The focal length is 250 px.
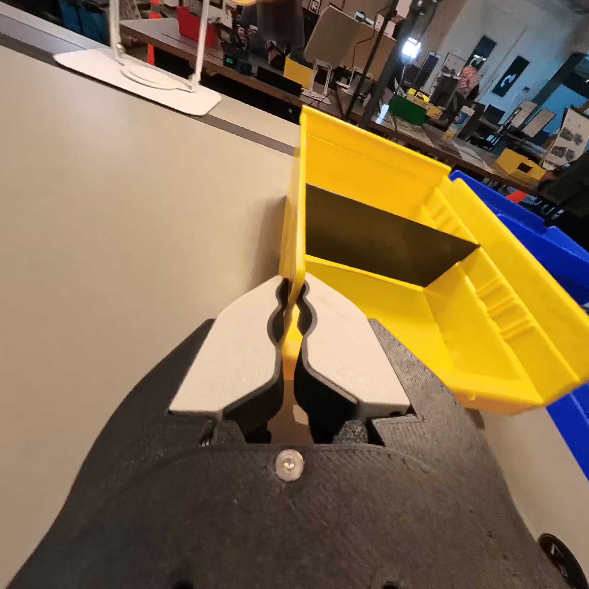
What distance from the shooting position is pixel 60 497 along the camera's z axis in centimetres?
11.5

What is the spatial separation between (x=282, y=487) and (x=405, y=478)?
0.94 inches

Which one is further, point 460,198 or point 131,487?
point 460,198

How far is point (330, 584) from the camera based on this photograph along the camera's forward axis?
1.44 inches

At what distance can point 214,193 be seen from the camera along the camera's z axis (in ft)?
0.989

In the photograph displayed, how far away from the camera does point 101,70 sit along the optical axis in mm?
403

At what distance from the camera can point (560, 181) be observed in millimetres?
1305

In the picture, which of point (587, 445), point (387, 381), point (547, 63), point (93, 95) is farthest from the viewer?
point (547, 63)

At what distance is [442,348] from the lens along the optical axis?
0.812 feet

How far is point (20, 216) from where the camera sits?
0.198m

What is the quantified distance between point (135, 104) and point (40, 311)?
379 mm

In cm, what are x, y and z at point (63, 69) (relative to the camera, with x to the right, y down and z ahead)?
(-34.8, -33.7, 37.1)

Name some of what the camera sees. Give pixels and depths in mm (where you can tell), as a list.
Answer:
- yellow bin [366,178]: 338 mm
- blue bin [541,236]
- black divider [376,236]: 246 mm

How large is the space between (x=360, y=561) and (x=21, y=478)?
6.40 inches

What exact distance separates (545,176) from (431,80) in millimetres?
2544

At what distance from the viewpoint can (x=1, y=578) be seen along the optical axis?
0.319ft

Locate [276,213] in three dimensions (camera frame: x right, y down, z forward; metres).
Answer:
(-0.024, -0.105, 0.319)

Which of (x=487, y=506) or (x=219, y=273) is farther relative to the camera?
(x=219, y=273)
